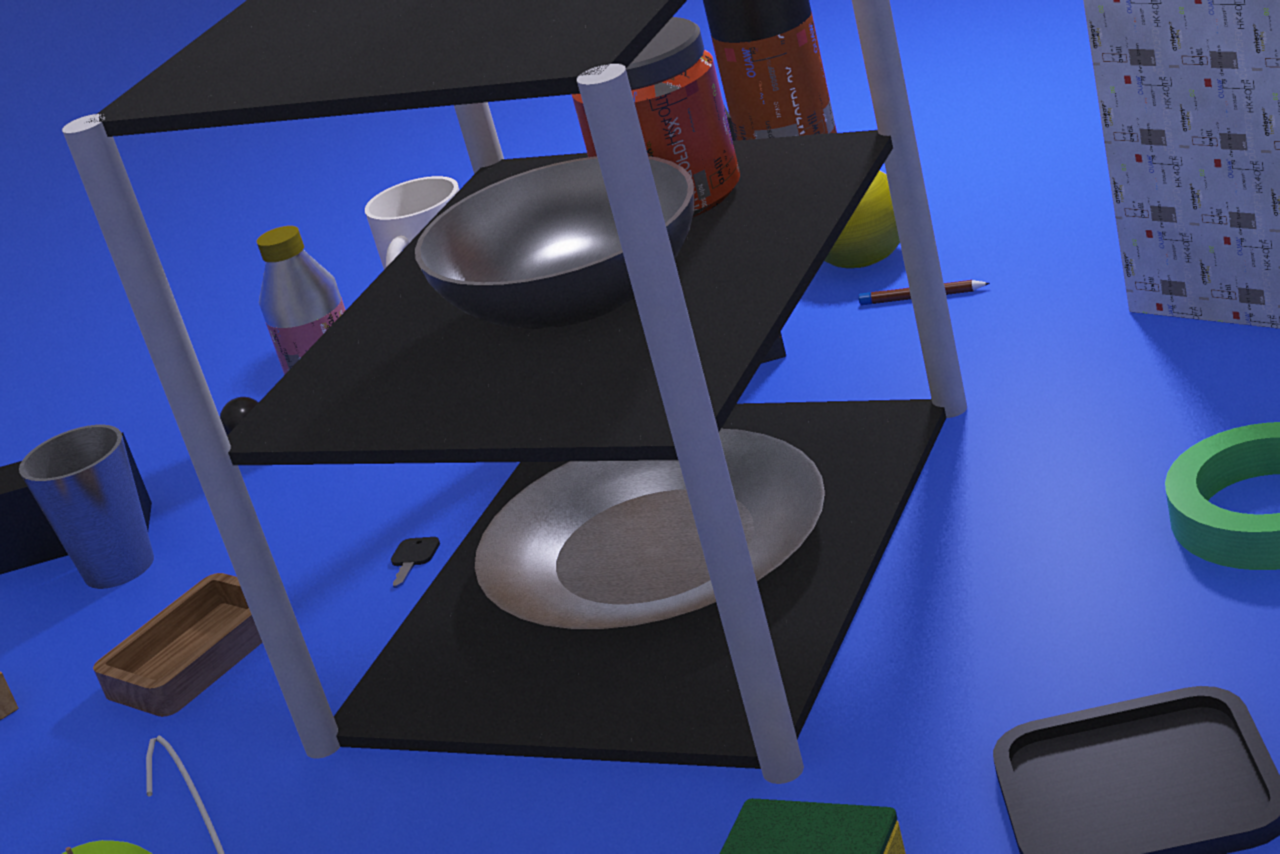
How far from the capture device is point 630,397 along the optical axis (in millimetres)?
1051

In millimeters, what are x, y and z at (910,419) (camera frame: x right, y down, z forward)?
(166, -5, 1337)

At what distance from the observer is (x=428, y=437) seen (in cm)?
106.5

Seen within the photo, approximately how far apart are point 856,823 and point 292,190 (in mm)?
1141

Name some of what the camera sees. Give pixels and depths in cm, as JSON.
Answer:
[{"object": "tray", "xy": [1141, 778], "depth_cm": 101.0}, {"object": "plate", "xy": [638, 535], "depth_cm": 128.7}]

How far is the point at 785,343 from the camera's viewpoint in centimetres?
148.2

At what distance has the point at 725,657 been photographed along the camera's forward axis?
3.823 ft

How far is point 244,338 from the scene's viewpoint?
1710 millimetres

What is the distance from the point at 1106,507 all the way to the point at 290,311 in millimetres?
580

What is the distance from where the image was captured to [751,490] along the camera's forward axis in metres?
1.294

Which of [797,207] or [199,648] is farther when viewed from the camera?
[199,648]

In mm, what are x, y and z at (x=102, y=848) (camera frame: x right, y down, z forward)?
(-257, 201, 1041)

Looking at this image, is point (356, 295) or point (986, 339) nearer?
point (986, 339)

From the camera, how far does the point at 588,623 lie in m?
1.192

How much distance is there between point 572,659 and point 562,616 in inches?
1.02

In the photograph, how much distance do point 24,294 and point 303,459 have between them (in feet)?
2.990

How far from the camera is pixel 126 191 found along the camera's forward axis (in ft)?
3.391

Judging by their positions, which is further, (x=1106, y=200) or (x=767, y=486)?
(x=1106, y=200)
